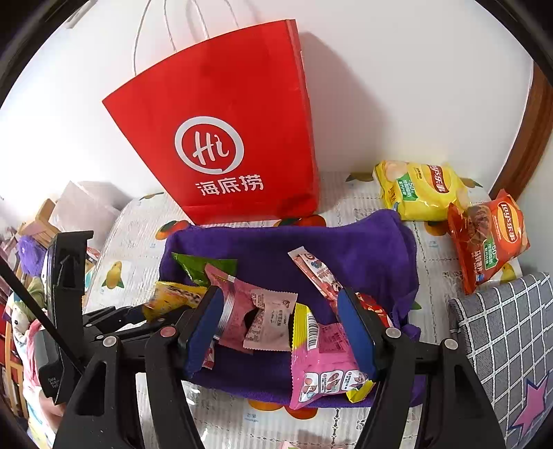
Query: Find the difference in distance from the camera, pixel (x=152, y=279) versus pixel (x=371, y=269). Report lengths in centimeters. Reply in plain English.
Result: Depth difference is 6.4 centimeters.
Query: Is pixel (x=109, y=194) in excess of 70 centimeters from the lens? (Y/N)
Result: N
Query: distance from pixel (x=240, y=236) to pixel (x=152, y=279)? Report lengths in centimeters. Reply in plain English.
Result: Close to 18.3 centimeters.
